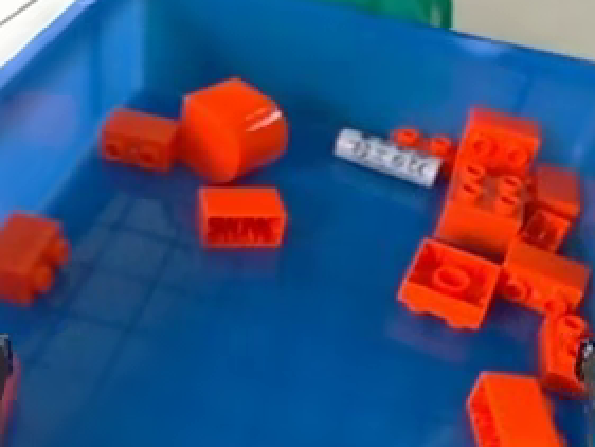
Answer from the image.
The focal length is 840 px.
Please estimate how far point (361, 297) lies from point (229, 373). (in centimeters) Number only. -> 6.3
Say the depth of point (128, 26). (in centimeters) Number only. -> 37.3
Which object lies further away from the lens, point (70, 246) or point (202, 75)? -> point (202, 75)
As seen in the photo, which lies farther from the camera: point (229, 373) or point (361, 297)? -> point (361, 297)
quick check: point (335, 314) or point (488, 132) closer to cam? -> point (335, 314)
